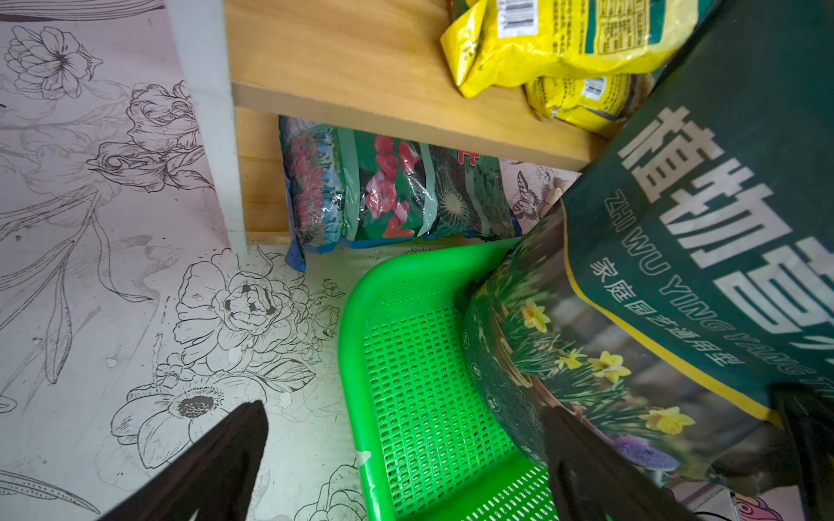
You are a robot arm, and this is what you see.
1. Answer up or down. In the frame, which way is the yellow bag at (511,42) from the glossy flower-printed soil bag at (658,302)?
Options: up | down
up
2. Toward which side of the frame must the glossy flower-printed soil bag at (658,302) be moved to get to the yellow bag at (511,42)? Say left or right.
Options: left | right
left
